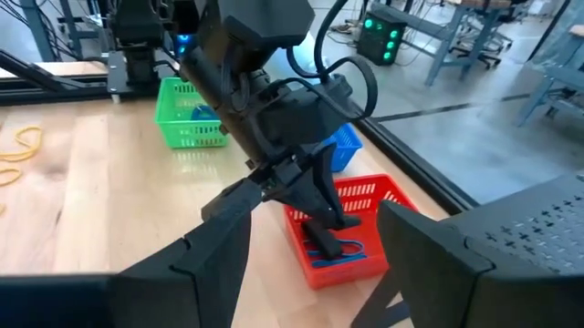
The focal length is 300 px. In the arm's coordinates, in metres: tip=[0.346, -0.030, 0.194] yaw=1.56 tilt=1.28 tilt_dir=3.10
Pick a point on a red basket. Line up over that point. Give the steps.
Red basket: at (363, 190)
Spot straight below the gripper: below the image
Error right in the image ≈ 0.103 m
Error up in the image ≈ 0.210 m
Image right, in the arm's axes = (cos(yaw), sin(yaw)) = (cos(1.56), sin(1.56)) = (0.011, 1.000)
Image up, in the arm's axes = (-sin(yaw), cos(yaw)) = (-1.000, 0.011)
Move = error right × image right + error up × image up = 0.103 × (0.011, 1.000) + 0.210 × (-1.000, 0.011) = (-0.209, 0.105) m
Goal = tip + move = (0.346, -0.030) + (-0.209, 0.105) = (0.137, 0.075) m
Distance to move = √((-0.209)² + 0.105²) = 0.234 m
Already lined up (within 0.02 m)? 0.234 ≥ 0.02, so no
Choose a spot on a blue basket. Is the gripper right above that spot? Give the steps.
Blue basket: at (353, 145)
Spot straight below the gripper: below the image
Error right in the image ≈ 0.101 m
Error up in the image ≈ 0.298 m
Image right, in the arm's axes = (cos(yaw), sin(yaw)) = (cos(1.56), sin(1.56)) = (0.011, 1.000)
Image up, in the arm's axes = (-sin(yaw), cos(yaw)) = (-1.000, 0.011)
Move = error right × image right + error up × image up = 0.101 × (0.011, 1.000) + 0.298 × (-1.000, 0.011) = (-0.297, 0.104) m
Goal = tip + move = (0.346, -0.030) + (-0.297, 0.104) = (0.049, 0.074) m
Distance to move = √((-0.297)² + 0.104²) = 0.315 m
Lined up (within 0.02 m)? 0.315 ≥ 0.02, so no
